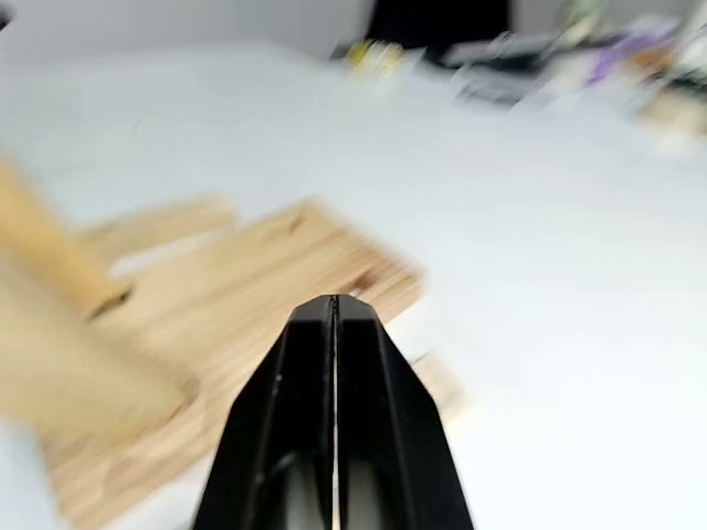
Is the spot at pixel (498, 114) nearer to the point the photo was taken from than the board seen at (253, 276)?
No.
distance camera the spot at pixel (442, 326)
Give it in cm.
23.7 cm.
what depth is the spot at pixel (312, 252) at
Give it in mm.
251 mm.
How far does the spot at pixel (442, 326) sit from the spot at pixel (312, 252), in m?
0.109 m.
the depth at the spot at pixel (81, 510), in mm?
135 mm.
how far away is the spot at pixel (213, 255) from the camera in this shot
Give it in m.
0.242 m.
